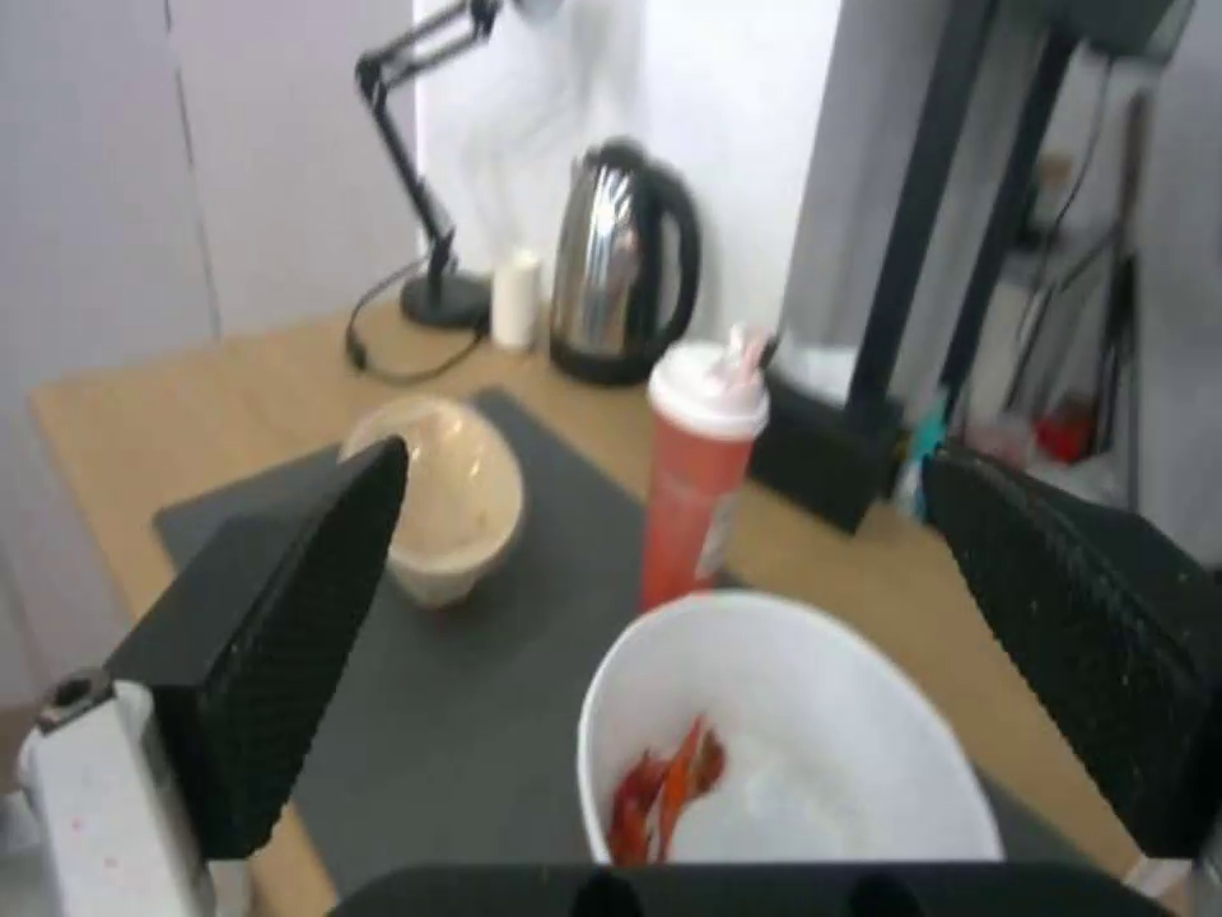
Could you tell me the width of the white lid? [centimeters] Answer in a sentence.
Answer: My estimate is 8.0 centimeters.
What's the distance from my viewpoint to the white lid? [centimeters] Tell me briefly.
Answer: Roughly 43.8 centimeters from the viewpoint.
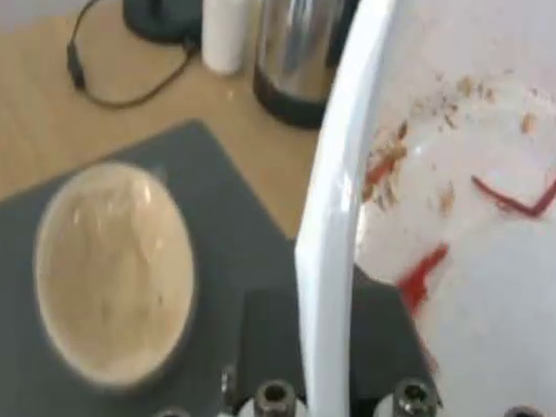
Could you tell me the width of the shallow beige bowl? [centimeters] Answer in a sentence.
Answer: My estimate is 15.0 centimeters.
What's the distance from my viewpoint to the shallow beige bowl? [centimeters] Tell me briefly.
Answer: Roughly 57.2 centimeters from the viewpoint.
